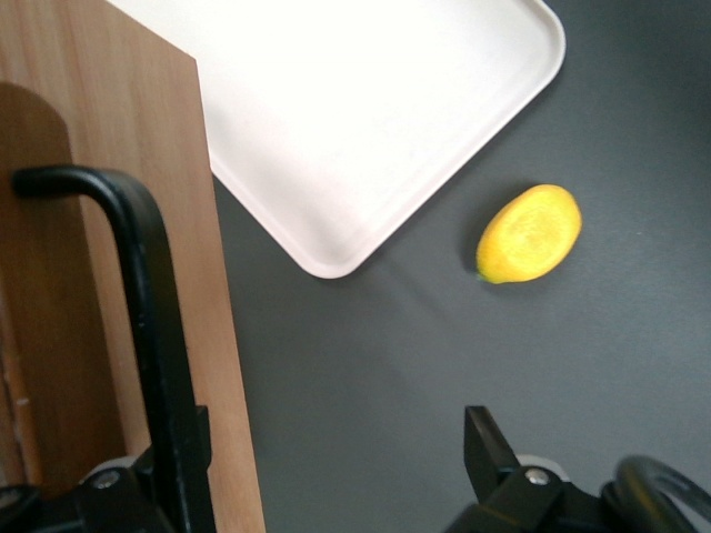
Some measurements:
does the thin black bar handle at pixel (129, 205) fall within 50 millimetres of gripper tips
no
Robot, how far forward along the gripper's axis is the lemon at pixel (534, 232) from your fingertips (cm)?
15.7
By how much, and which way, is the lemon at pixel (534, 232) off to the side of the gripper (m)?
0.132 right
